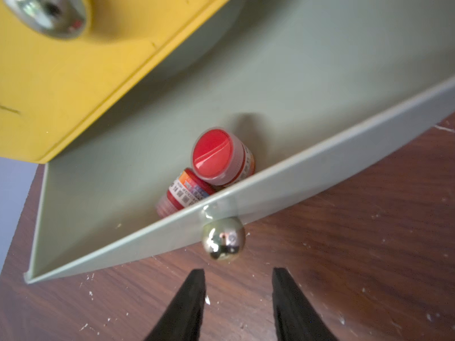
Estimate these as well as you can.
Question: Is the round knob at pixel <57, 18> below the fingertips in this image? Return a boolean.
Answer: False

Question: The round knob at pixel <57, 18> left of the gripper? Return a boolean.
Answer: True

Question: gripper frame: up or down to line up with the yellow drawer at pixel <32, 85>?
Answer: Up

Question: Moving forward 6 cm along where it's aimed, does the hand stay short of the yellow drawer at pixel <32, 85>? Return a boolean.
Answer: False

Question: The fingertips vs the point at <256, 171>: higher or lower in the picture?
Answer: Lower

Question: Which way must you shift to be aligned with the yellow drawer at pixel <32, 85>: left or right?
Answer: Left

